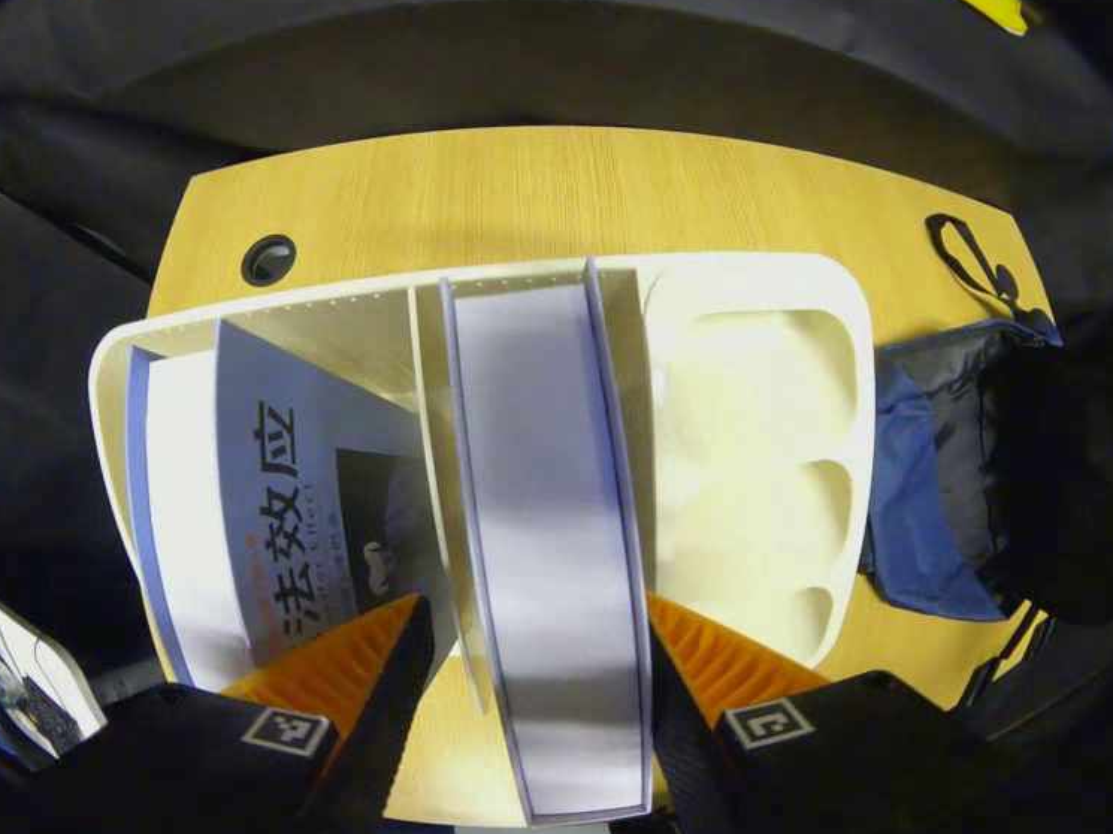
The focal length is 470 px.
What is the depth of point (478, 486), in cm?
11.0
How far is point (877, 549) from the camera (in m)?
0.292
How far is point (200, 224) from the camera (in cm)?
34.5
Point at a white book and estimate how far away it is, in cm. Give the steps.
Pixel: (535, 392)
Opposite edges: (472, 558), (636, 536)
Span in pixels = sqrt((636 - 472)**2 + (558 - 536)**2) = 165 px
Physical span ~ 4.0 cm
Distance from the camera = focal length * physical span / span in pixels = 470 * 4.0 / 165 = 11.4 cm
